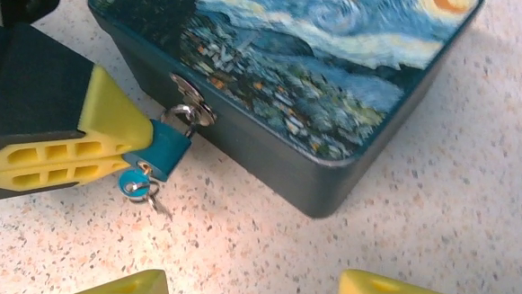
Which thirds line could the padlock reach without crossing the centre of the frame: left or right?
=> left
If the camera had to face the padlock squarely, which way would it rotate, left or right?
=> left
